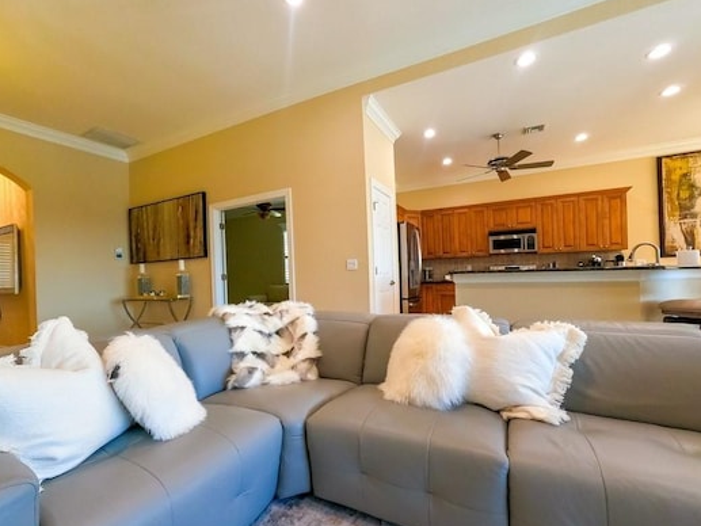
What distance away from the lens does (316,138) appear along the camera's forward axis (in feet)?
12.4

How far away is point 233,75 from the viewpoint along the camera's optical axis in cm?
345

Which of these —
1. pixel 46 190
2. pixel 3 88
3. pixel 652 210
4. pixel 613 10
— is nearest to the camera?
pixel 613 10

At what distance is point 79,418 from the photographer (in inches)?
41.4

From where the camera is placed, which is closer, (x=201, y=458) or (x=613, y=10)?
(x=201, y=458)

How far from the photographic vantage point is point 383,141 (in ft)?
13.5

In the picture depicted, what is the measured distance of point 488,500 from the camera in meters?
1.20

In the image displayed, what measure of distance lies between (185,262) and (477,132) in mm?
4247

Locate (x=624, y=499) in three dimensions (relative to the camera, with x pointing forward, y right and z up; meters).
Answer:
(1.04, 0.79, -0.69)

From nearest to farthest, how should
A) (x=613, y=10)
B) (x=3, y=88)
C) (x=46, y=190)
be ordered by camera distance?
1. (x=613, y=10)
2. (x=3, y=88)
3. (x=46, y=190)

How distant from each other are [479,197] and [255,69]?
472 cm

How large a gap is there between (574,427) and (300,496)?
1220 millimetres

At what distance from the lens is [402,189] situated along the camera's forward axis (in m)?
7.24

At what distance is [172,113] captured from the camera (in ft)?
13.4

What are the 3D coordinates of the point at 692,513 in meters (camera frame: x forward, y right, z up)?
(0.98, 0.91, -0.68)

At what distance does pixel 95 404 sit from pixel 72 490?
0.91 feet

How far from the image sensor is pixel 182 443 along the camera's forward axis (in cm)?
121

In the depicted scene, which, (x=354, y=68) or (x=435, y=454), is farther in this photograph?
(x=354, y=68)

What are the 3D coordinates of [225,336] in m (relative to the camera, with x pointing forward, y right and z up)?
(2.00, -0.75, -0.45)

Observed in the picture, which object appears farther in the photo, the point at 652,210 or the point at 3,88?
the point at 652,210

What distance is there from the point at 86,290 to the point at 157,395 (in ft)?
14.4

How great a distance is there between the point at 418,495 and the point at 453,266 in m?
5.98

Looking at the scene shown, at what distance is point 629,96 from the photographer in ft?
13.3
